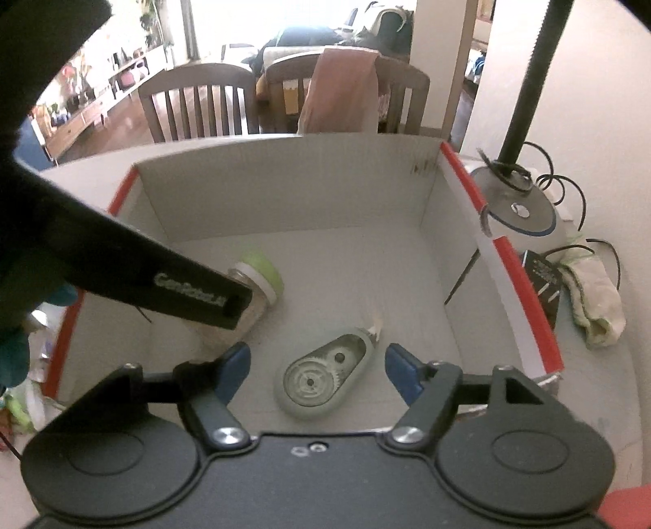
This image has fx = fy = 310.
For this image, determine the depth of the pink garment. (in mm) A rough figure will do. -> 717 millimetres
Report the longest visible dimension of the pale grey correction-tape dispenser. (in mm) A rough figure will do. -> 87 millimetres
